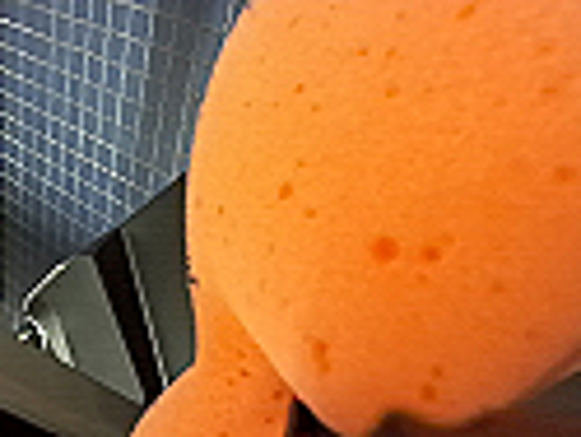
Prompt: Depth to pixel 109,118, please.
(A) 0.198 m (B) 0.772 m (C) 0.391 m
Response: (B)

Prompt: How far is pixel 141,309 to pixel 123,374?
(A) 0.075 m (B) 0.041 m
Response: (A)

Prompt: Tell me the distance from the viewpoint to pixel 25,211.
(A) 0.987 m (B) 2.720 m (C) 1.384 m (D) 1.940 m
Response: (A)

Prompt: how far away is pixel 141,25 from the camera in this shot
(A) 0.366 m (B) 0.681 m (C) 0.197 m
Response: (B)

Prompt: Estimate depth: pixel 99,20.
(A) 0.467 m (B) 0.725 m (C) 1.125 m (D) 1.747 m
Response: (B)

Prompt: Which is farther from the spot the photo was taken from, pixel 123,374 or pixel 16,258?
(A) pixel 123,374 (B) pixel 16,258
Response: (B)

